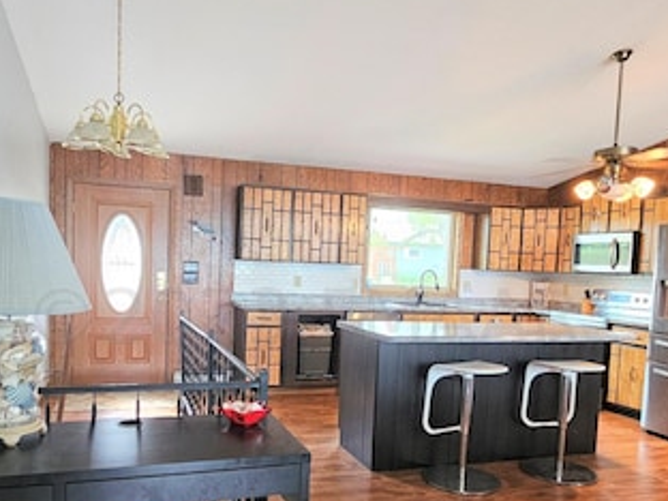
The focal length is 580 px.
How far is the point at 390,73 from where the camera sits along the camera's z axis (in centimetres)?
442

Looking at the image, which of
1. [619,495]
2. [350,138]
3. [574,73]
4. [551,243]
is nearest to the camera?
[619,495]

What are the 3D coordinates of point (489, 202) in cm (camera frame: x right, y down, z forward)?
(184, -53, 713)

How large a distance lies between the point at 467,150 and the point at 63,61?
3.79m

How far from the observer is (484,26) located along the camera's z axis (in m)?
3.82

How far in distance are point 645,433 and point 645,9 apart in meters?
3.22

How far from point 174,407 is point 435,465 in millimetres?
2379

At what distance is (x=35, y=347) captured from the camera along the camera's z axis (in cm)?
164

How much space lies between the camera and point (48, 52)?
405 centimetres

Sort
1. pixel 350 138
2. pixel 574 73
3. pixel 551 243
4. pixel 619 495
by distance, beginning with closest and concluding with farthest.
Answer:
pixel 619 495 → pixel 574 73 → pixel 350 138 → pixel 551 243

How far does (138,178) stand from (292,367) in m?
2.47

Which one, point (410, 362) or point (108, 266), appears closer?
point (410, 362)

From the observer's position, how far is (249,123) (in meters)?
5.29

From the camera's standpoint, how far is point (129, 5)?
3470mm

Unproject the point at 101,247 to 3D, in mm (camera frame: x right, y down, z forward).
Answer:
(-2380, -3, 5789)

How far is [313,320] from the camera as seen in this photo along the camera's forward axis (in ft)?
20.0

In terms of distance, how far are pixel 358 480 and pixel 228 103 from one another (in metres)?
3.17

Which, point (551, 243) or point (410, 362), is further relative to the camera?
point (551, 243)

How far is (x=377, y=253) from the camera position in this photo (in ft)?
22.5

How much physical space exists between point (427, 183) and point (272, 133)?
2.15m

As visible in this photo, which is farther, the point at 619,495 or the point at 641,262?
the point at 641,262

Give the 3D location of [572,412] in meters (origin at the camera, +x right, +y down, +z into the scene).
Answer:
(1.59, 1.10, 3.83)

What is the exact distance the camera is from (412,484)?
3.36 m
